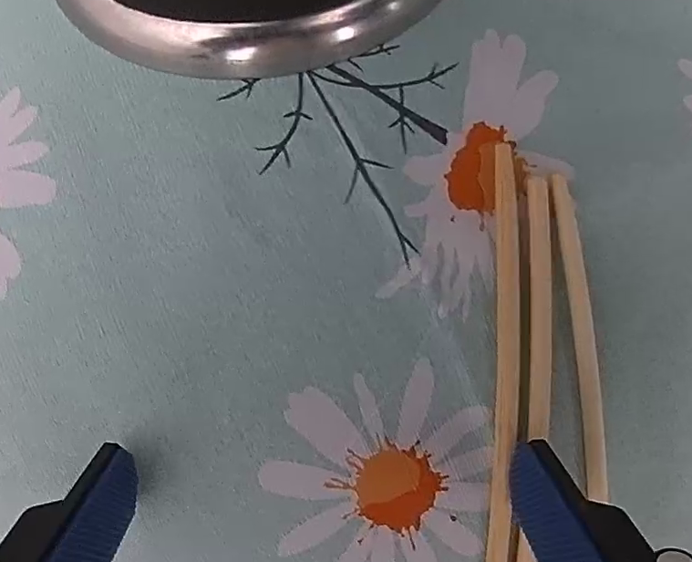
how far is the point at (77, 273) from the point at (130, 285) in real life 1.4 cm.
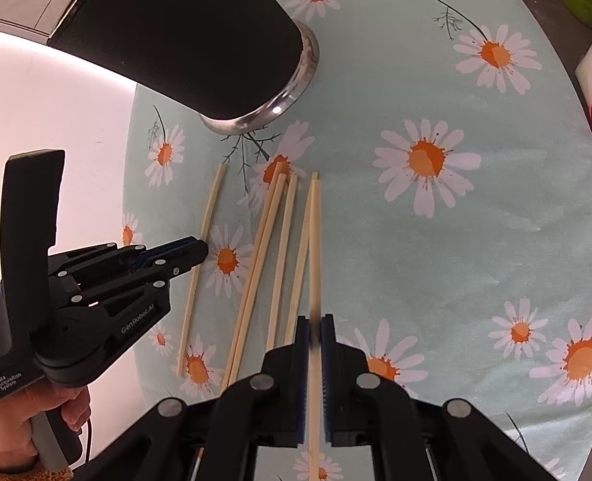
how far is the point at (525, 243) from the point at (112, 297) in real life 23.1 cm.
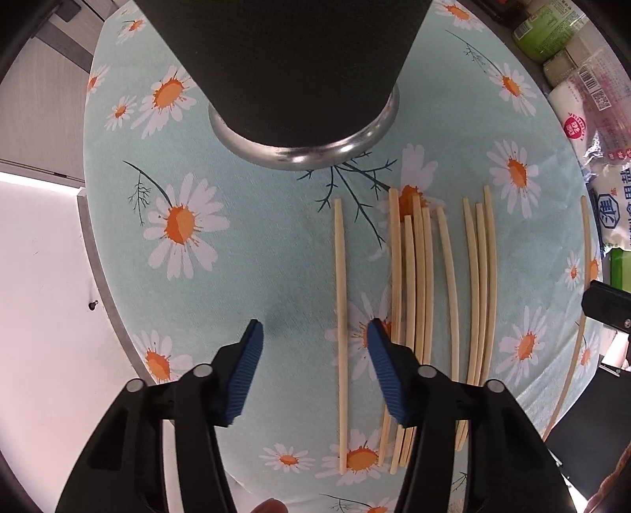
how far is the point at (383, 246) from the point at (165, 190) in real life 13.6 cm.
